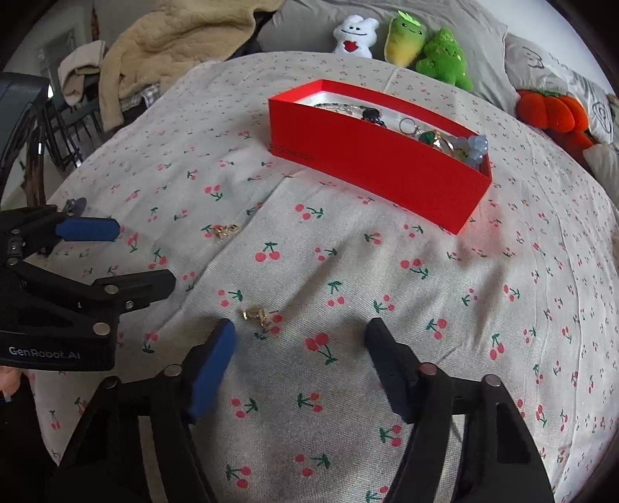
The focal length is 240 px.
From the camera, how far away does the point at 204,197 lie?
17.4 centimetres

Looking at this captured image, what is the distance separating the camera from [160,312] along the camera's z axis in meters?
0.115

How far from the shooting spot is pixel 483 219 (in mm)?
166

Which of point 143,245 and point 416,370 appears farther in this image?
point 143,245

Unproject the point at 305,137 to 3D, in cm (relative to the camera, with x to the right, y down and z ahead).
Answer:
(0.2, -10.2, 17.6)

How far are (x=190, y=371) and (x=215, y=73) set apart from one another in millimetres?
710

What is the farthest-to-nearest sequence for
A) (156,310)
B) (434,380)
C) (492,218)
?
(492,218) → (156,310) → (434,380)

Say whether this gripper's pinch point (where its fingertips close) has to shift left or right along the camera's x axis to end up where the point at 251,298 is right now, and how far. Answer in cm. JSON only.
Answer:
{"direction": "left", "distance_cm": 2.9}

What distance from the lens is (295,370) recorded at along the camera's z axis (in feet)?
0.330

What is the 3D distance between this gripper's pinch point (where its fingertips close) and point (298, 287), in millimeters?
22

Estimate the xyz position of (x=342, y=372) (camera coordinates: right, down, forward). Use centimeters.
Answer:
(1.8, 5.1, 10.0)

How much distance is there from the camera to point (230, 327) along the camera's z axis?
0.342 feet

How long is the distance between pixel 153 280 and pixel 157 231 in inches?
2.53

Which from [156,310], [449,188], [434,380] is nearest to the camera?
[434,380]

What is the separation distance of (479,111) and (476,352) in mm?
437

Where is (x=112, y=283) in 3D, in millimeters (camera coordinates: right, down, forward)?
(-88, 10, 83)

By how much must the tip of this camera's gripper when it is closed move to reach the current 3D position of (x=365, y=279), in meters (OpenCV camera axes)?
(0.034, -0.026, 0.004)

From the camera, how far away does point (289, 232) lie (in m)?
0.152

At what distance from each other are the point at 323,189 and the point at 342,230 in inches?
1.53

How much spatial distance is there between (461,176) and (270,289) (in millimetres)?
142

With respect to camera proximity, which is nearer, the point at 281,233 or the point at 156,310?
the point at 156,310

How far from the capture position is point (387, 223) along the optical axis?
157 millimetres

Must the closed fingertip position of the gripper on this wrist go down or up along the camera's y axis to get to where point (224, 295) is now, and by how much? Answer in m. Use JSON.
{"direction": "up", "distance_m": 0.018}

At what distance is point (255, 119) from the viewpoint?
0.819 ft

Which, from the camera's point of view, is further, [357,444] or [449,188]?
[449,188]

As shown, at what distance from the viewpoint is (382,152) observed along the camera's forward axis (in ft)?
0.489
